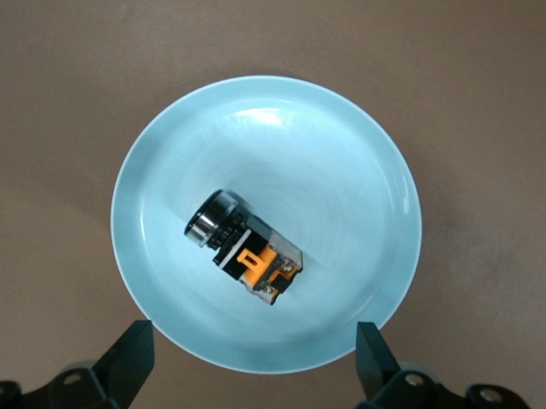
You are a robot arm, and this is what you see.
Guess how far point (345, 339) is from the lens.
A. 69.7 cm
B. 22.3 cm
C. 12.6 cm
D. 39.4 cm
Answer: B.
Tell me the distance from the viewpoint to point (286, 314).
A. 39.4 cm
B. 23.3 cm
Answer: B.
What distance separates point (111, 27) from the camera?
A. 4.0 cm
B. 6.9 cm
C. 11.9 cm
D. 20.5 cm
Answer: D.
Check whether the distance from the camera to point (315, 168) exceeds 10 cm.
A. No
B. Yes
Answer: B.
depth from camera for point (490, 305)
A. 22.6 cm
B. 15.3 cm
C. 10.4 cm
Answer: A.
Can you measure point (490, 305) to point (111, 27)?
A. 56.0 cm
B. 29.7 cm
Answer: B.
